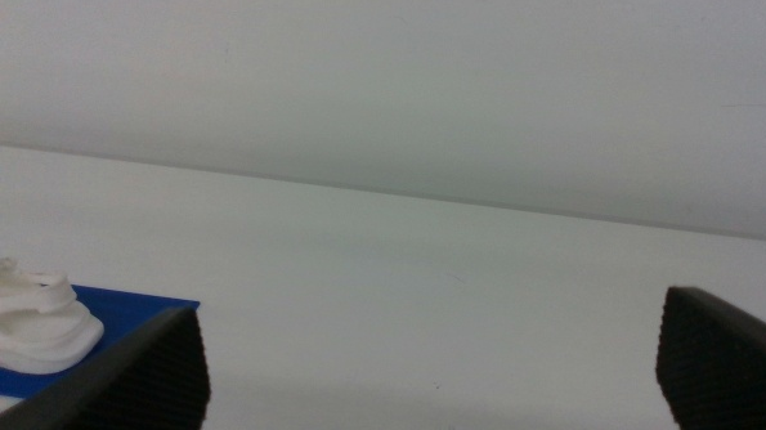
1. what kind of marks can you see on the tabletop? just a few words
a few small dark specks
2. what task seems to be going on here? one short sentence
it looks like a shoe is being placed on or picked up from a mat.
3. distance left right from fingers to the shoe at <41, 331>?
Left 21.9 cm.
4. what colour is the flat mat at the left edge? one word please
blue
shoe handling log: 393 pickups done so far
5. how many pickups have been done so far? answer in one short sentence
393 pickups have been done so far.
